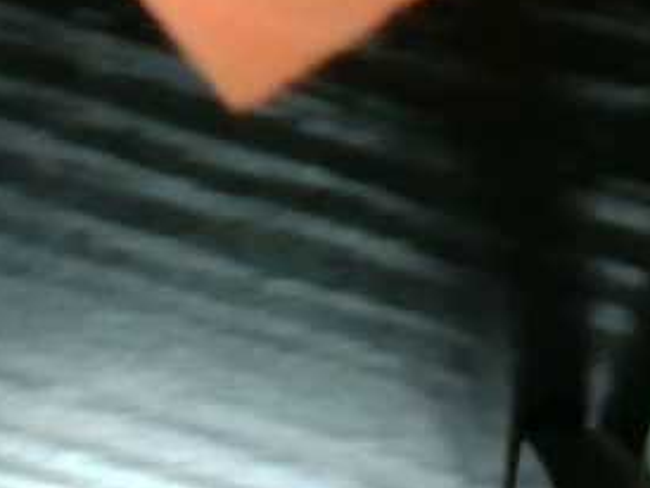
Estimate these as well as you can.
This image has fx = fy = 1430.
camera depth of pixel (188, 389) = 12.9 centimetres
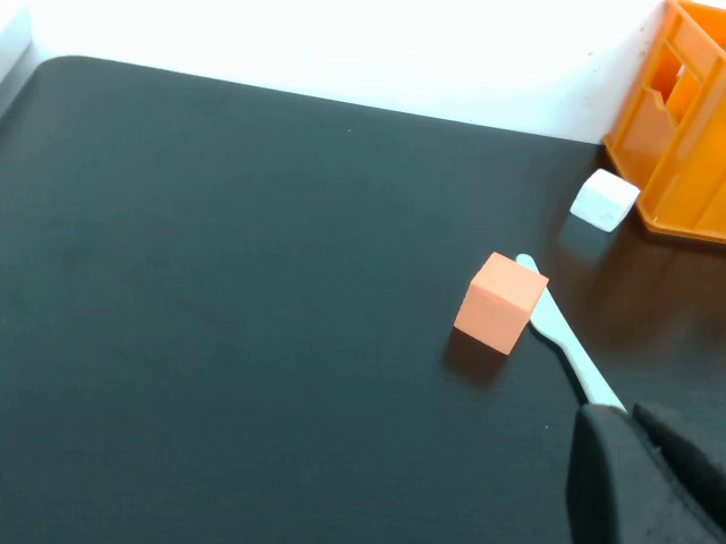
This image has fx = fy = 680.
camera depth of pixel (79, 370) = 34.5 centimetres
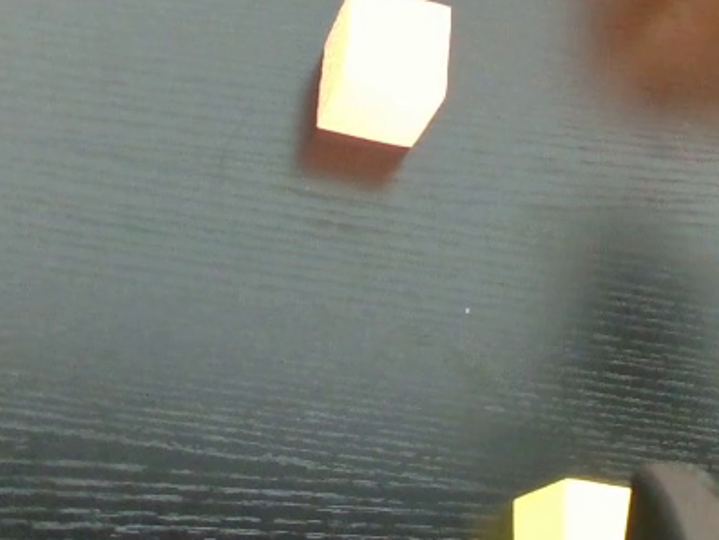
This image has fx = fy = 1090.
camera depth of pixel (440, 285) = 39.0 centimetres
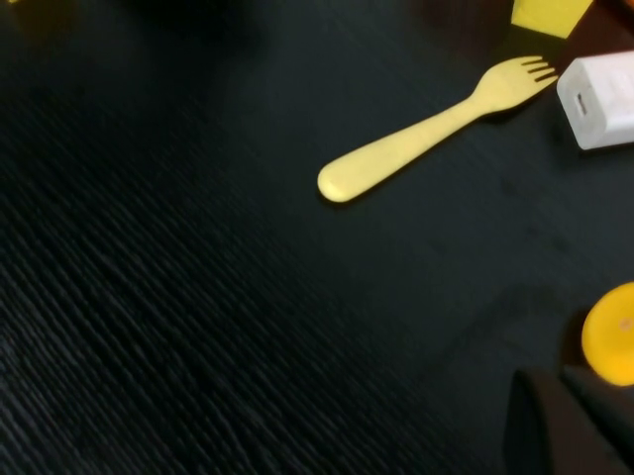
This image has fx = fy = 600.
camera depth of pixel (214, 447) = 27.4 centimetres
